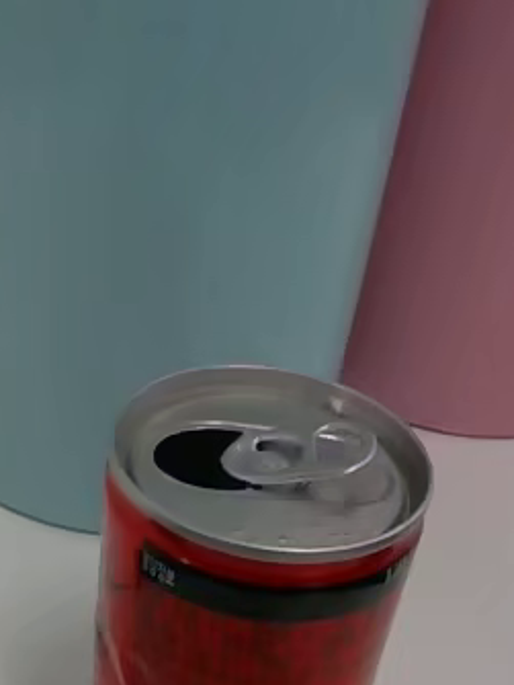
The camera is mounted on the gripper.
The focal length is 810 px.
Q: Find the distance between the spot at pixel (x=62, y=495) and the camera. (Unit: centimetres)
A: 25.3 cm
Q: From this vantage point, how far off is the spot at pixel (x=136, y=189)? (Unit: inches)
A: 8.2 in
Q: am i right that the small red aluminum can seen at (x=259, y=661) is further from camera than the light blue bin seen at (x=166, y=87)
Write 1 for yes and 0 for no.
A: 0
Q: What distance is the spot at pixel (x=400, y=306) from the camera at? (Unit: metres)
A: 0.334 m
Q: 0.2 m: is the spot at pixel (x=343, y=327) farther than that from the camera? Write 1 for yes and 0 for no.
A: 1
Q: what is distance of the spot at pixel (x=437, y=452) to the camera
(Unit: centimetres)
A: 33.5 cm
